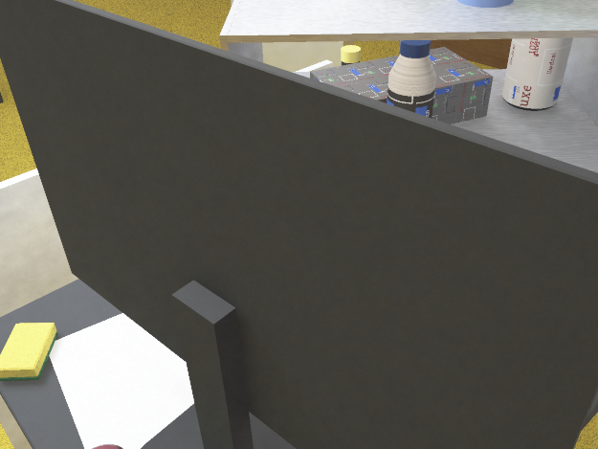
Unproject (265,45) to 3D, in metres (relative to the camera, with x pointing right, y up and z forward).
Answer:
(-0.105, 0.561, 1.914)

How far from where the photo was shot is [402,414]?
426 millimetres

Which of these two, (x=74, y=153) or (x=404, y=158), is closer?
(x=404, y=158)

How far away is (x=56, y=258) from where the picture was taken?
3.730 ft

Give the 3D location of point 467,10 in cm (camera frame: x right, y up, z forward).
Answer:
(16.2, 20.6, 58.6)

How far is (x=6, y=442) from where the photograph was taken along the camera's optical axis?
4.823 feet

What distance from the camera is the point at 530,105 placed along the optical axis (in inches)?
28.78

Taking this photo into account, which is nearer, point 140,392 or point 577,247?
point 577,247

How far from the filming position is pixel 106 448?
0.578 metres

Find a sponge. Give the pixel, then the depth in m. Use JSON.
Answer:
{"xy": [26, 351], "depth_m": 0.825}

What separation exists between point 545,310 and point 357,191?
0.389 ft

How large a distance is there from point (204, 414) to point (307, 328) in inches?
8.74

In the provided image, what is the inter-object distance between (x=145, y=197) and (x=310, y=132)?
0.234 metres

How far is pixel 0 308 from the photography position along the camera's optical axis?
110.5cm

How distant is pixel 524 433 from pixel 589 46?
1.771 ft

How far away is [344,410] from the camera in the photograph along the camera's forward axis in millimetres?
478

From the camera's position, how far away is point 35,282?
1130mm
